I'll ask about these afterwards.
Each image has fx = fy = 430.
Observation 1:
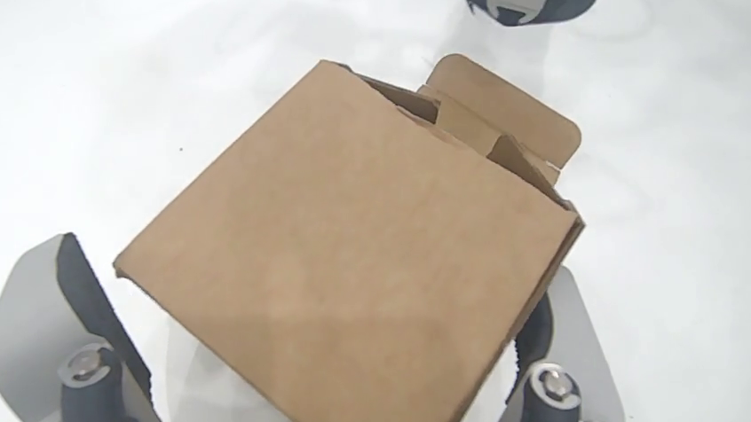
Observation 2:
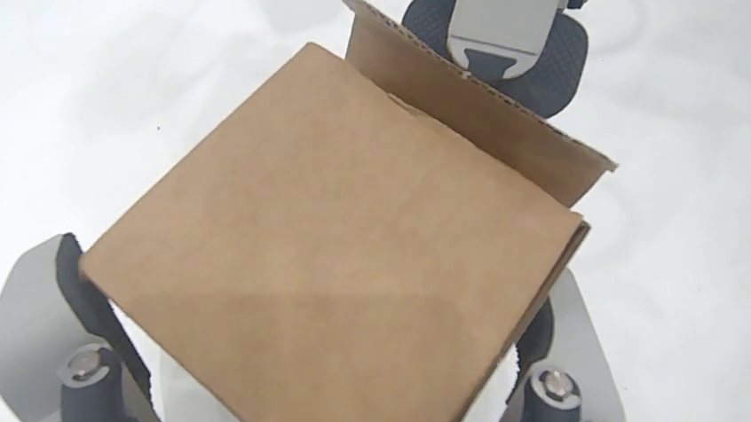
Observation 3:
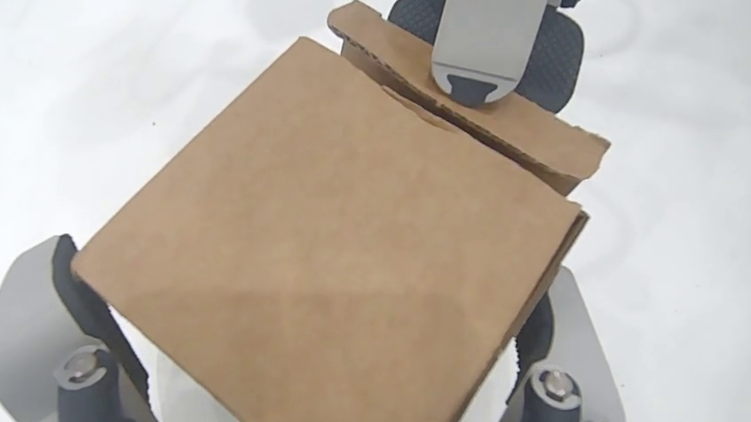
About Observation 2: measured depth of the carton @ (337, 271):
93 millimetres
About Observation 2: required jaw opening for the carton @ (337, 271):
85 millimetres
